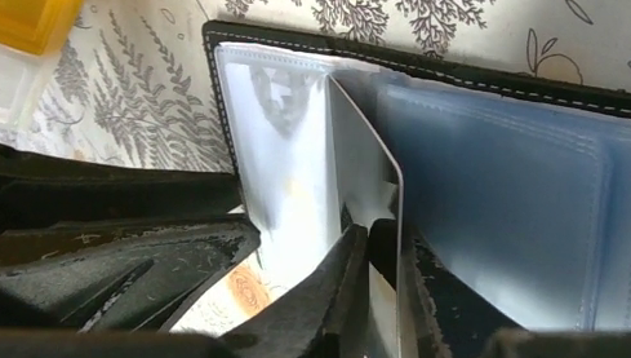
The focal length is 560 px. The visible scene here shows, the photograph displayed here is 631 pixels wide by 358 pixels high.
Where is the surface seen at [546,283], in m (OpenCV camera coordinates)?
(0.051, 0.023, 0.119)

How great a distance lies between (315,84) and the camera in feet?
0.521

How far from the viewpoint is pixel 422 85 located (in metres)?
0.130

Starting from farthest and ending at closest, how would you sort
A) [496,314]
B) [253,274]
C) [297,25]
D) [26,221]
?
[253,274]
[26,221]
[297,25]
[496,314]

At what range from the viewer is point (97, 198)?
0.208 m

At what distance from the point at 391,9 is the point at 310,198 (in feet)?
0.232

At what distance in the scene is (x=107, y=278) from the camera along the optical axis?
190 millimetres

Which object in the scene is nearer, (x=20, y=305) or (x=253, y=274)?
(x=20, y=305)

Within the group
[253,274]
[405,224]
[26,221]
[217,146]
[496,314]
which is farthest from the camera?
[253,274]

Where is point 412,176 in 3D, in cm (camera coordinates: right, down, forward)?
(2.5, -0.1, 13.9)

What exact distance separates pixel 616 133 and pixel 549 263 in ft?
0.111

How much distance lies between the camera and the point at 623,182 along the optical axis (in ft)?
0.322

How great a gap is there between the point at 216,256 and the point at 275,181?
3.4 cm

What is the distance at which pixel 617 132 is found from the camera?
96mm

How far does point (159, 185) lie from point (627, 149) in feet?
0.529

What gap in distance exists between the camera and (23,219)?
0.207 meters

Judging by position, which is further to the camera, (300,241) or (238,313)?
(238,313)

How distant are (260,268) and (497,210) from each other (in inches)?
5.66

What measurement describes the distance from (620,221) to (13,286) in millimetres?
170

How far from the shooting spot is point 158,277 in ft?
0.647

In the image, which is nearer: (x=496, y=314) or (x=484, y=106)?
(x=496, y=314)

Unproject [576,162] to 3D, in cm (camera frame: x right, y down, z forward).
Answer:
(5.0, -0.3, 10.3)

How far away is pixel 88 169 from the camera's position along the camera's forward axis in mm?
211
